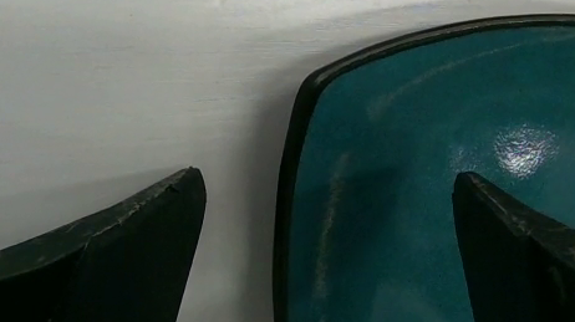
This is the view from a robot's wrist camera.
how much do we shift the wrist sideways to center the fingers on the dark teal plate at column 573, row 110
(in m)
right by 0.088 m
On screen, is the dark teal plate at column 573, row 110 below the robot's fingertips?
no
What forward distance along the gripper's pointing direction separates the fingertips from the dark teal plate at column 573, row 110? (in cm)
around 3.6 cm
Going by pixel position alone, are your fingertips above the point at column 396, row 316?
yes
